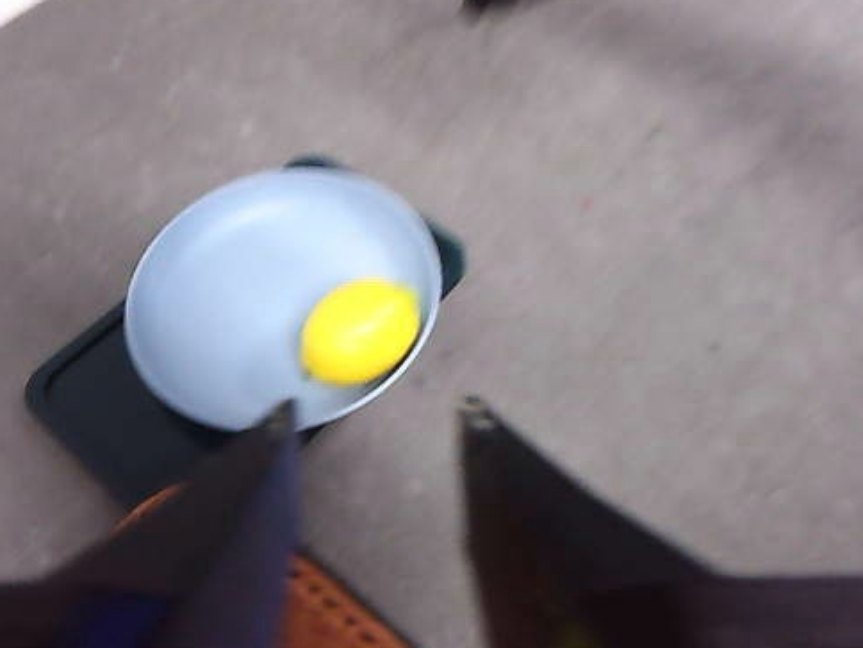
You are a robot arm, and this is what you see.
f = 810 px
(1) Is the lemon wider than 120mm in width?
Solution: nope
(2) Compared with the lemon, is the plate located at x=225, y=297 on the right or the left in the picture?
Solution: left
